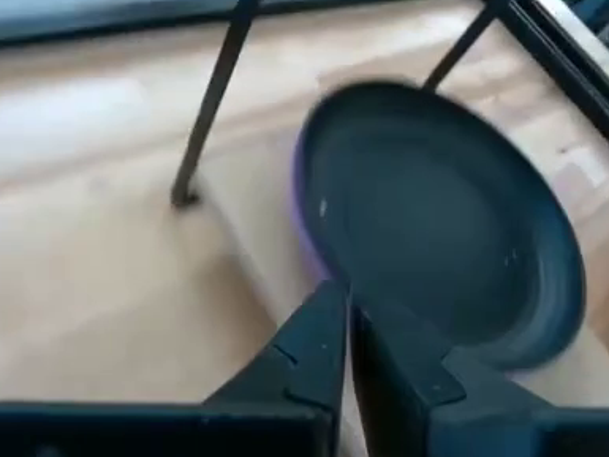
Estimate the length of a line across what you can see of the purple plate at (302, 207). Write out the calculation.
Actual size ≈ 19.3 cm
Edges: (298, 146), (584, 289)
Size in pixels = √((584 - 298)² + (289 - 146)²) = 320 px
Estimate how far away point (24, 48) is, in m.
0.332
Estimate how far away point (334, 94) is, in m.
0.309
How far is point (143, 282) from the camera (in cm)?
28.9
